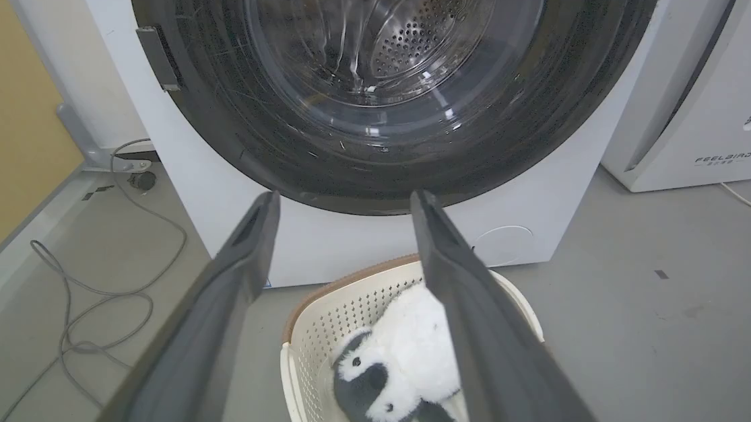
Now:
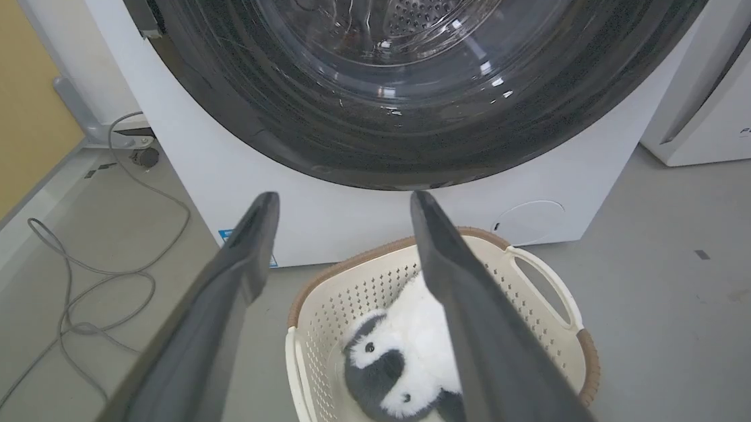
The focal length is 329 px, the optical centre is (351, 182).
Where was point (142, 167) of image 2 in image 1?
[139, 190]
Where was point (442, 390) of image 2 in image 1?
[422, 400]
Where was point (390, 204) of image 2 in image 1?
[374, 228]
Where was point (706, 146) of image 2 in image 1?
[665, 173]
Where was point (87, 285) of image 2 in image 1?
[86, 305]
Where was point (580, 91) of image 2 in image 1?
[534, 134]
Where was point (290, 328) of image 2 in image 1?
[284, 344]
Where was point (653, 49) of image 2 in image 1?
[594, 101]
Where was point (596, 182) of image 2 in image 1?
[559, 209]
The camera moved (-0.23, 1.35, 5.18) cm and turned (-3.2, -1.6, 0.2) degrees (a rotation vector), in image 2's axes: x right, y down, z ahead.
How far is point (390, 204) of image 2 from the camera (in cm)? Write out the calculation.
Match in image 1: (374, 228)
Lens distortion: small
With the camera's turn undone = (374, 228) rotated by (3.2, 1.6, -0.2) degrees = (383, 209)
Disparity in x = 383 - 390 = -7 px, too small to triangulate
Depth by eye: about 47.3 cm
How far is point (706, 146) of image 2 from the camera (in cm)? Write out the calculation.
Match in image 1: (665, 173)
Lens distortion: too large to triangulate
Depth by eye: about 63.9 cm
